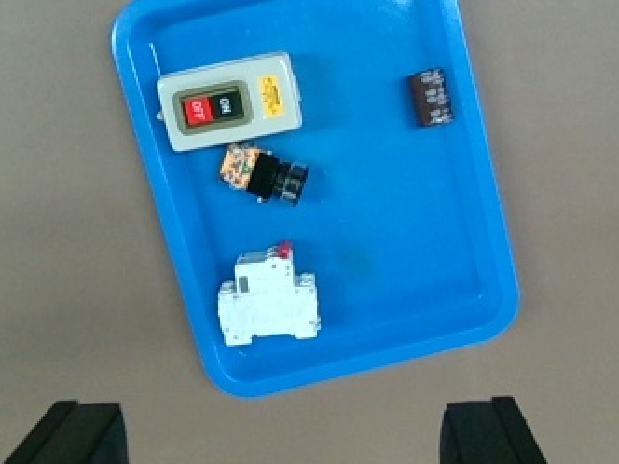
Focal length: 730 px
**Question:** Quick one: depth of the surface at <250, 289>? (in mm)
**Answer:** Approximately 584 mm

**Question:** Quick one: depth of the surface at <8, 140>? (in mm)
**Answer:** Approximately 586 mm

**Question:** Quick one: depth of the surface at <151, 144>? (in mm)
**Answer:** Approximately 559 mm

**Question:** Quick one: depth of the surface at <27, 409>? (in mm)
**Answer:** Approximately 645 mm

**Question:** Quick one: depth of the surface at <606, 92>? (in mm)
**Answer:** Approximately 575 mm

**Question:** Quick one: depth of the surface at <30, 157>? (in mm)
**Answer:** Approximately 589 mm

